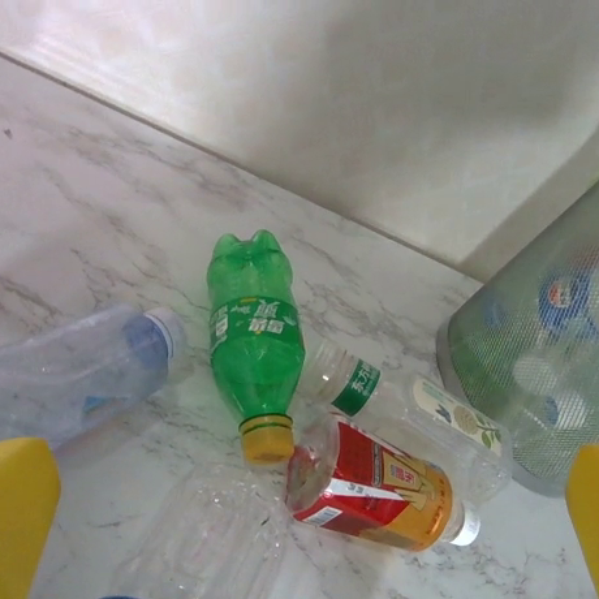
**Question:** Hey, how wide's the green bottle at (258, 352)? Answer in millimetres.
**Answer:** 57 mm wide.

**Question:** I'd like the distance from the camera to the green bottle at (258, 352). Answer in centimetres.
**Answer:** Around 30.7 cm.

